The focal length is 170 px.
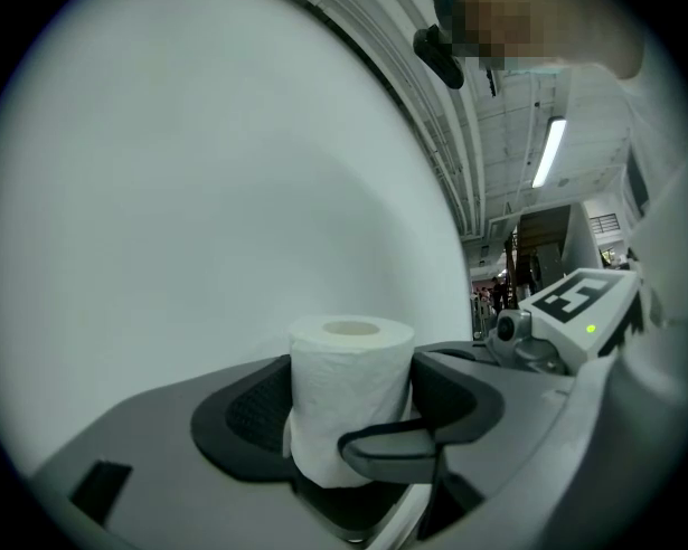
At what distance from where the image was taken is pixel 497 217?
2.62m

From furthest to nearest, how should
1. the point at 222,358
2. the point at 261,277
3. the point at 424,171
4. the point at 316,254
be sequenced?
the point at 424,171, the point at 316,254, the point at 261,277, the point at 222,358

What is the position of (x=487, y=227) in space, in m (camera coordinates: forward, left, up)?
(2.965, -3.156, 1.045)

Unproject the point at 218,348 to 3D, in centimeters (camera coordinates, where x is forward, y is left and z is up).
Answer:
(10.8, 9.6, -5.7)

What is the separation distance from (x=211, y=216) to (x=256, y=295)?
78 mm

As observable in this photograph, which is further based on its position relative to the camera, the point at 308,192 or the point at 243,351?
the point at 308,192

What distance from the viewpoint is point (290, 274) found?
0.17 metres

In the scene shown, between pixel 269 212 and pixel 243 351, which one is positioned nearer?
pixel 243 351

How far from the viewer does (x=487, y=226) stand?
2916 mm

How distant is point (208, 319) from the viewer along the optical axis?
10.6cm

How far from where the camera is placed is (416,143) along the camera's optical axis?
1.11 metres

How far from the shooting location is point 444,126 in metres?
1.05

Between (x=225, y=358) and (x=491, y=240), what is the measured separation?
17.998 feet

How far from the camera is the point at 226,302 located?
0.12m

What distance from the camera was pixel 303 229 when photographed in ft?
0.63

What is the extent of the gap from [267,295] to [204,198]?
10.2cm

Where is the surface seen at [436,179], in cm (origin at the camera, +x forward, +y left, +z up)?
(158.9, -103.6, 107.4)

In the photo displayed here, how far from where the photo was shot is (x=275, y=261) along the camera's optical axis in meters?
0.16

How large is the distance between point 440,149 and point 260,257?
2.01m

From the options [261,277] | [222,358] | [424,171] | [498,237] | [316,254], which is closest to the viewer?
[222,358]

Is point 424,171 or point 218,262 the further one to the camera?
point 424,171

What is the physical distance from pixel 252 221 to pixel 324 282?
0.11 metres
